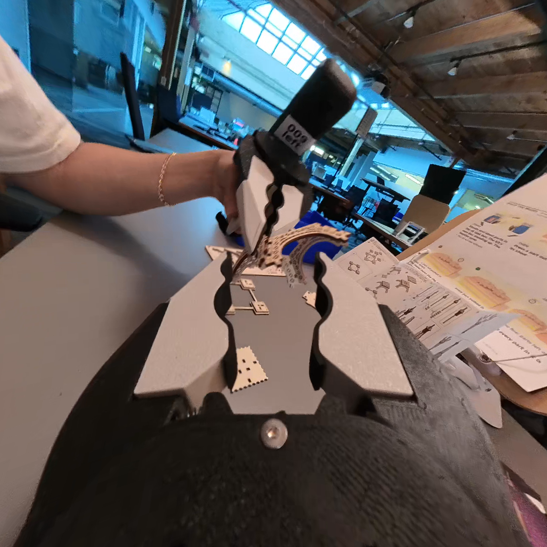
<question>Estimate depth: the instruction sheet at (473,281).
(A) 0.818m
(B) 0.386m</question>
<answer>(B)</answer>
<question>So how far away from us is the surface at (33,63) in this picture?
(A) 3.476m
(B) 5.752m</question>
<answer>(A)</answer>
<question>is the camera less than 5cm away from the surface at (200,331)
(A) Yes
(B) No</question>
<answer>(B)</answer>
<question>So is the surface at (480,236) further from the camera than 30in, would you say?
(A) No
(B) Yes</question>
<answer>(A)</answer>
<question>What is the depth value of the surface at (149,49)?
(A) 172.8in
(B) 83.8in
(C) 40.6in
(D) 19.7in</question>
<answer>(A)</answer>
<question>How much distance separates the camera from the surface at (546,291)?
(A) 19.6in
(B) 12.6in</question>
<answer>(B)</answer>
